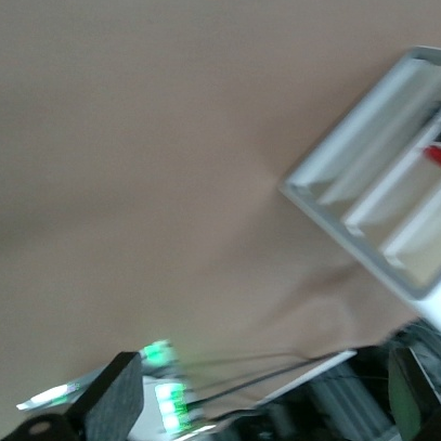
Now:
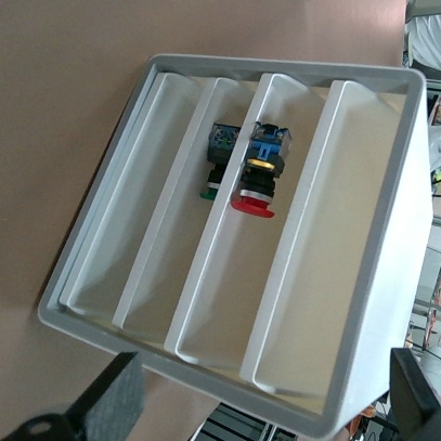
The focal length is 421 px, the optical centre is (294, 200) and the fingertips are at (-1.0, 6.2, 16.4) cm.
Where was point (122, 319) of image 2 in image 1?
[323, 201]
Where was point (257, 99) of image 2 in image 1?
out of view
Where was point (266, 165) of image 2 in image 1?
out of view
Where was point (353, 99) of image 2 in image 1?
out of view
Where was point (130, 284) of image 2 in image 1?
[338, 182]
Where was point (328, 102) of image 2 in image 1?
out of view
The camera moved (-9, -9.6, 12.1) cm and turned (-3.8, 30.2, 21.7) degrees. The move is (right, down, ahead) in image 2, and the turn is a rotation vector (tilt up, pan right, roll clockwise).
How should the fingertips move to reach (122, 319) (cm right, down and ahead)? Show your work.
Same point in image 1: (323, 201)
Lens distortion: small
Corrected for the turn = (323, 201) rotated by (3.8, -30.2, -21.7) degrees = (84, 205)
Disparity in y = 205 - 319 = -114 px
Pixels from centre = 205 - 200 = 5 px
Depth = (focal length × move down - pixels from centre × move ahead) / disparity = (421 × (-9.6) - 5 × 12.1) / (-114) = (-4041.6 - 60.5) / (-114) = -4102.1 / (-114) = 36.0 cm
Right of the camera = (x - centre x) × depth / focal length = (122 - 294) × 36.0 / 421 = -14.7 cm
Down from the camera = (y - centre y) × depth / focal length = (319 - 200) × 36.0 / 421 = 10.2 cm
From the fingertips = (right, down, depth) - fingertips = (-14.7, 10.2, 36.0) - (-1.0, 6.2, 16.4) = (-13.7, 4.0, 19.6) cm
Between the fingers? no
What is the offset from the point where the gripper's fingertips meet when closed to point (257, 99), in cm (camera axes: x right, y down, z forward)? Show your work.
Same point in image 1: out of view, so can't triangulate
Depth by eye ≈ 36.9 cm
Right of the camera = (x - centre x) × depth / focal length = (257 - 294) × 36.9 / 421 = -3.2 cm
Down from the camera = (y - centre y) × depth / focal length = (99 - 200) × 36.9 / 421 = -8.9 cm
From the fingertips = (right, down, depth) - fingertips = (-3.2, -8.9, 36.9) - (-1.0, 6.2, 16.4) = (-2.2, -15.1, 20.5) cm
Between the fingers? no
